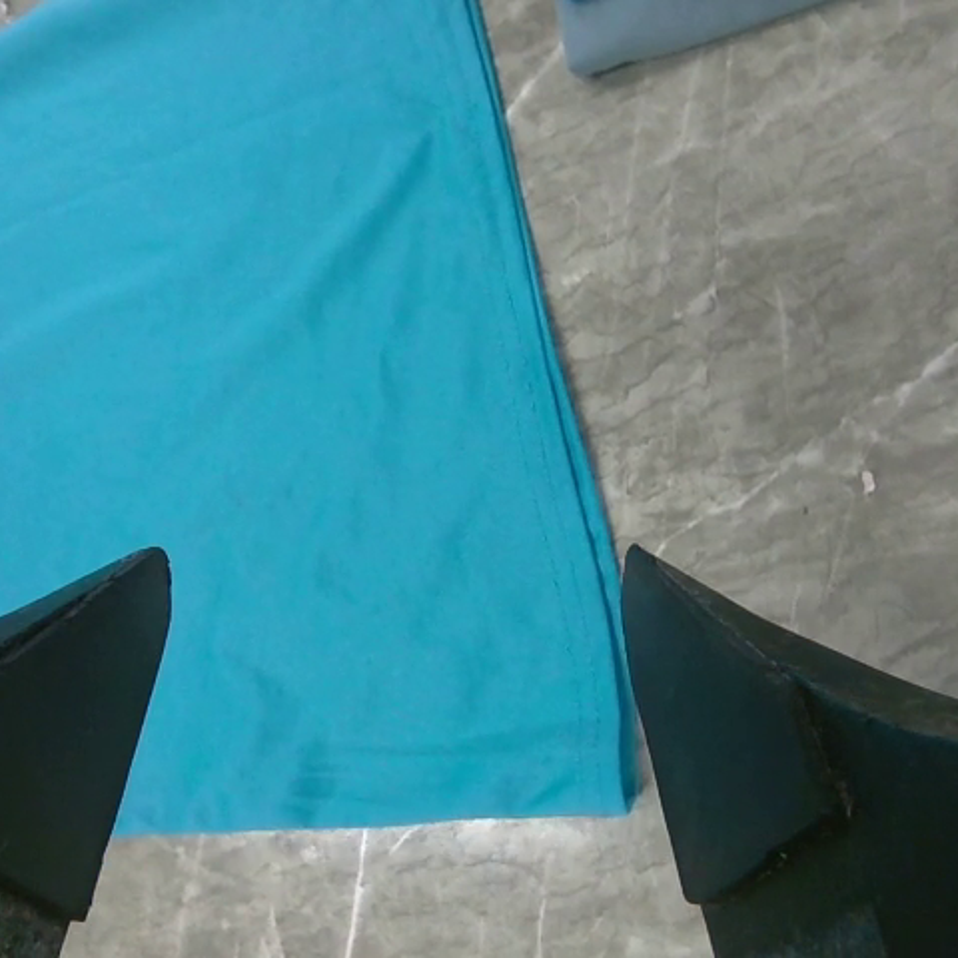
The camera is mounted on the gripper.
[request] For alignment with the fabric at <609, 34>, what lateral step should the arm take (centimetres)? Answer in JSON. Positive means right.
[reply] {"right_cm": 7.1}
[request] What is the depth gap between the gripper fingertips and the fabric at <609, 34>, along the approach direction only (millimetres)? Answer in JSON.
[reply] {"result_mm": 215}
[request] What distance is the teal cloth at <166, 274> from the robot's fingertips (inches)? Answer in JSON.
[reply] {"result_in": 10.7}
